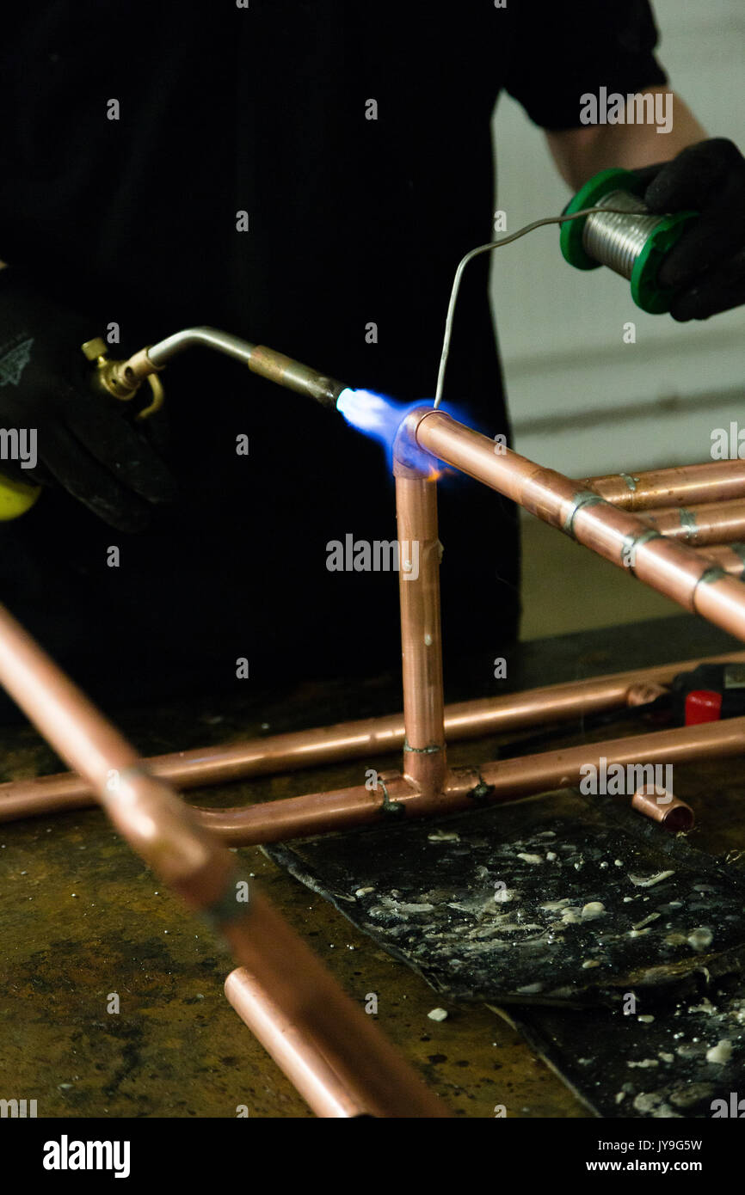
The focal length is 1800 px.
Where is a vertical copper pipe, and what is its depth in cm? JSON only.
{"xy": [420, 627], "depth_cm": 92.7}
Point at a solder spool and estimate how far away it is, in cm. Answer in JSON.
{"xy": [623, 235], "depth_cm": 100.4}
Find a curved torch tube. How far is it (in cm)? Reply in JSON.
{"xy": [238, 352], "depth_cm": 93.4}
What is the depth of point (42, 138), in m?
1.081
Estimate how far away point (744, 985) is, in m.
0.797
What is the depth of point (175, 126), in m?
1.096
